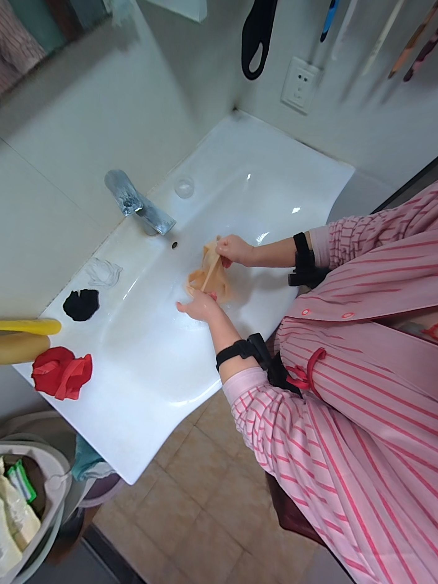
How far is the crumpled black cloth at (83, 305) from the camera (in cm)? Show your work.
Endpoints: (62, 305), (99, 305)
Physical size ≈ 9.5 cm
Size in the image = 99 − 62 = 37 px
Focal length ≈ 190 px
Depth = focal length × physical size ÷ size in the image = 190 × 9.5 ÷ 37 = 48.8 cm
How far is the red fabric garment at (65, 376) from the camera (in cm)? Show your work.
Endpoints: (31, 374), (91, 374)
Physical size ≈ 14.3 cm
Size in the image = 91 − 31 = 60 px
Depth = focal length × physical size ÷ size in the image = 190 × 14.3 ÷ 60 = 45.3 cm
